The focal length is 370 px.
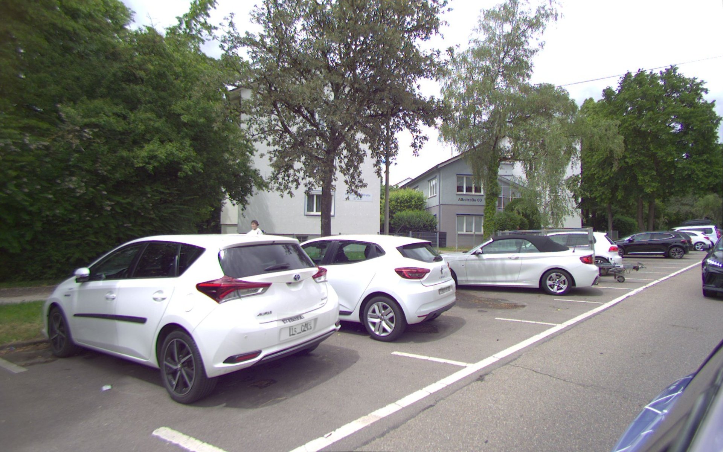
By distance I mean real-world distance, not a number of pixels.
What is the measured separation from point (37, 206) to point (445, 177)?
27997mm

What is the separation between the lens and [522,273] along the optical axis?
9.13m

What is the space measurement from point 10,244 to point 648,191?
128ft

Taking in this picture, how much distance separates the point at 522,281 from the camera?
914 cm

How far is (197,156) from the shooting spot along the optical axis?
11961 millimetres

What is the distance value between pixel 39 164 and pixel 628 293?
605 inches

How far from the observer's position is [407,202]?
114 ft

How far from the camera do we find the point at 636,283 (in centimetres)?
1035

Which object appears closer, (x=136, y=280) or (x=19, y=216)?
(x=136, y=280)

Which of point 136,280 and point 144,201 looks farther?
point 144,201

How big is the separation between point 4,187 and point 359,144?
8.85 m

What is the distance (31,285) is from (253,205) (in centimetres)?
1262

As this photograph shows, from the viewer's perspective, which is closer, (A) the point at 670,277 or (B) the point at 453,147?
(A) the point at 670,277

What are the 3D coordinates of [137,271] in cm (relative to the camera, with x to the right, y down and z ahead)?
(-229, 50, 389)

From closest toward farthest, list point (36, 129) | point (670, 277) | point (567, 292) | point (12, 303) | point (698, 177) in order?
point (12, 303), point (567, 292), point (36, 129), point (670, 277), point (698, 177)

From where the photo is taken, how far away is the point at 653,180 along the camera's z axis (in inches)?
1173

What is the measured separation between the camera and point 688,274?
39.8ft

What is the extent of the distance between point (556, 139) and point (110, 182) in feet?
74.6

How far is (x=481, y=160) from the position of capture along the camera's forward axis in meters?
26.4

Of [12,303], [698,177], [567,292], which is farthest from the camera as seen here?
[698,177]

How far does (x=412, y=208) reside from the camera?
34.8 meters

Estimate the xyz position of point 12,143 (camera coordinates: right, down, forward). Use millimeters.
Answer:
(-8626, -1892, 9372)

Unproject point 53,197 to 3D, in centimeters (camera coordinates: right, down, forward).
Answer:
(-793, -61, 978)
